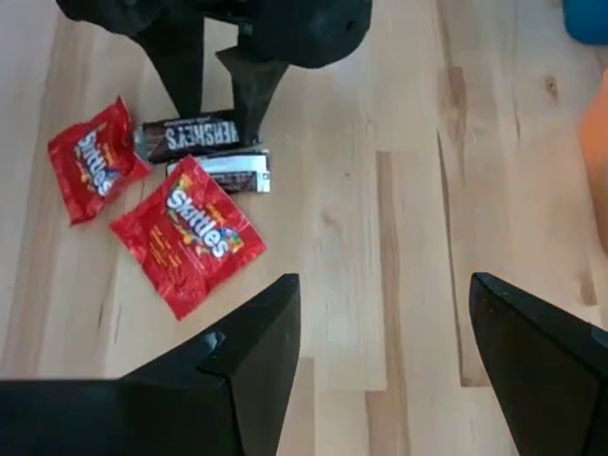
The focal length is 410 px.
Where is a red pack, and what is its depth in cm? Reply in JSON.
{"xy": [186, 233], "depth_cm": 26.9}
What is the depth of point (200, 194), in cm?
27.6
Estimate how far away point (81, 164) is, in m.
0.28
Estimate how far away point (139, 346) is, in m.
0.26
